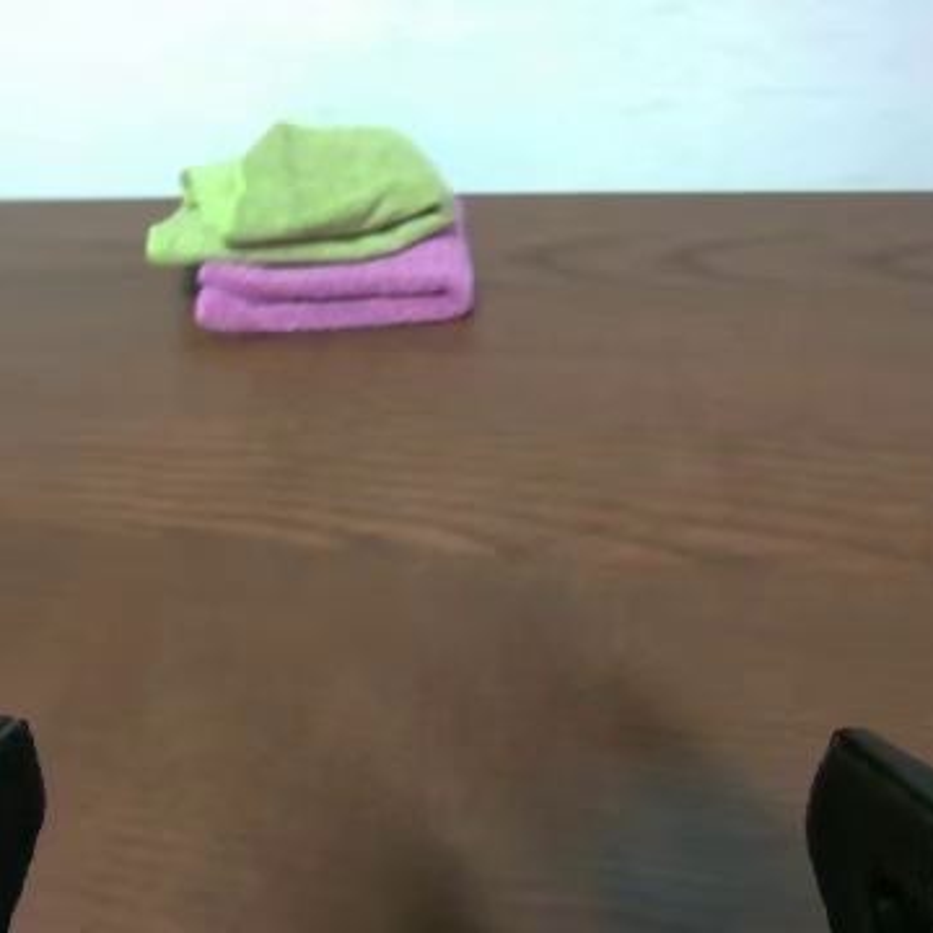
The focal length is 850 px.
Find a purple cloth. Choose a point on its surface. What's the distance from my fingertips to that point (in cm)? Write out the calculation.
Where the fingertips would meet: at (409, 765), depth: about 9.5 cm
Purple cloth: at (408, 286), depth: about 46.1 cm
Forward = object depth - fingertip depth = 46.1 - 9.5 = 36.6 cm
Right of the fingertips: about -0.5 cm
Down from the fingertips: about -13.3 cm
Distance = sqrt(forward^2 + right^2 + down^2) = sqrt(36.6^2 + (-0.5)^2 + (-13.3)^2) = 38.9 cm
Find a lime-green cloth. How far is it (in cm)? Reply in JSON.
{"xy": [335, 195], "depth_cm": 47.4}
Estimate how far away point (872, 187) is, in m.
0.592
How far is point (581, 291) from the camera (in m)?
0.488
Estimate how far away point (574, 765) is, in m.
0.262
